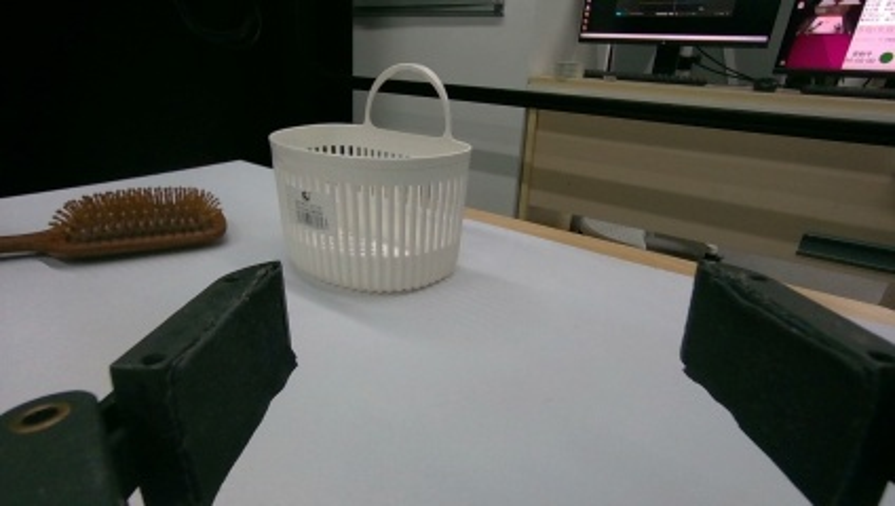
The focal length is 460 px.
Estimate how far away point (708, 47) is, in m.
1.483
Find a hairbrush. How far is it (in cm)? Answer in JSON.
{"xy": [131, 224], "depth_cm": 37.8}
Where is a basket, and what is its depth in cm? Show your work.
Pixel: (370, 207)
Edge pixels: (279, 196), (467, 167)
Apparent span = √((467 - 279)² + (196 - 167)²) = 190 px
True span ≈ 13.8 cm
Depth = focal length · true span / apparent span = 460 · 13.8 / 190 = 33.4 cm
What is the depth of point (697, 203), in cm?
130.1
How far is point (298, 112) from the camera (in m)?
1.555
